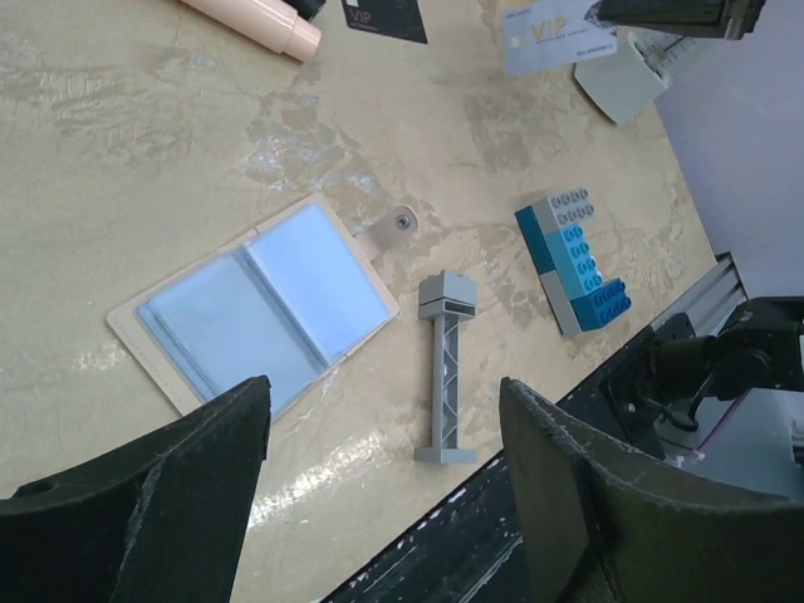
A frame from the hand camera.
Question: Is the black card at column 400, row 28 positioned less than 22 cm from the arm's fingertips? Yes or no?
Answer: no

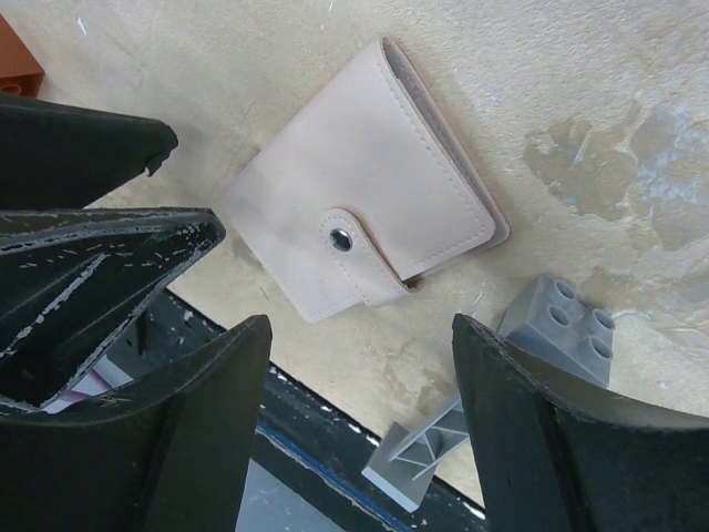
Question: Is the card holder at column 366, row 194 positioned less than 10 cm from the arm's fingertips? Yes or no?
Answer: yes

